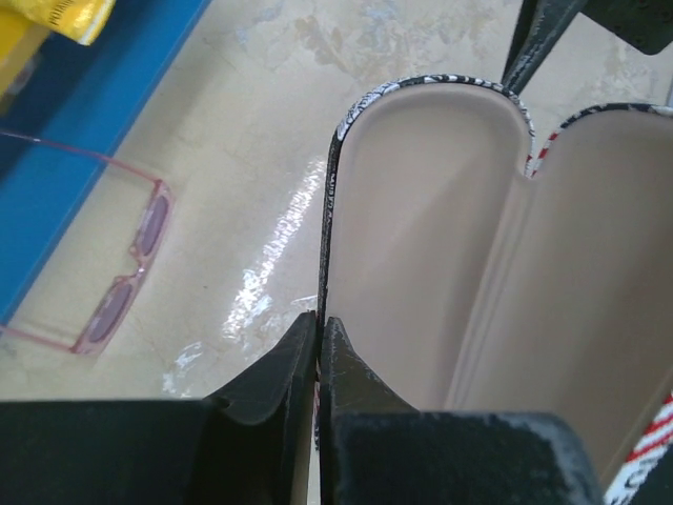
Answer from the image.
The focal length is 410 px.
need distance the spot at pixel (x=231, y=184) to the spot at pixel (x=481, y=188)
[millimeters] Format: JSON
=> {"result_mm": 285}
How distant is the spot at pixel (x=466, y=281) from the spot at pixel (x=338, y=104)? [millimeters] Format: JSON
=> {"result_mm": 310}
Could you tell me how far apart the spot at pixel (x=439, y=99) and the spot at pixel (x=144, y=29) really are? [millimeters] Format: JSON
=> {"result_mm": 374}
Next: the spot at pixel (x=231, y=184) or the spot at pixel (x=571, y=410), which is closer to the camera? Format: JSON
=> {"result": "spot at pixel (x=571, y=410)"}
